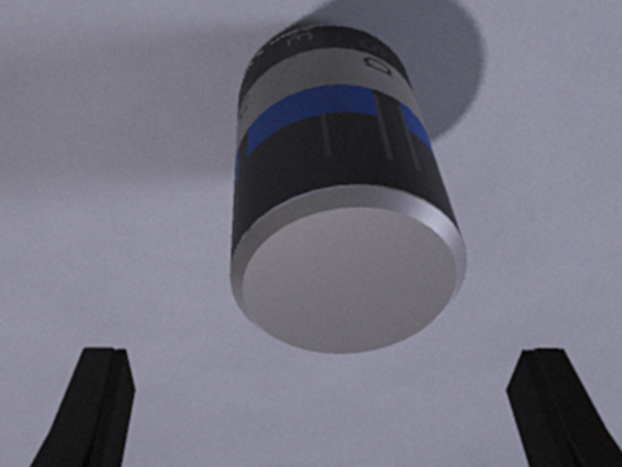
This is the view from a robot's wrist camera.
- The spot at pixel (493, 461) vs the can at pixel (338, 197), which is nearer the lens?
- Going with the can at pixel (338, 197).
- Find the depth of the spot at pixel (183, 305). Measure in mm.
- Looks like 372 mm.
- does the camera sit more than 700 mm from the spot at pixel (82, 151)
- No
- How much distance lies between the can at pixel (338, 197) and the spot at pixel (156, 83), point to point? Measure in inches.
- roughly 5.1 in
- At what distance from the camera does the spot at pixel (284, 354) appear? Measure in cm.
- I'd estimate 40.7 cm.
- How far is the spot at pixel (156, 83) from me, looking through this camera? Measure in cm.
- 27.6 cm from the camera.
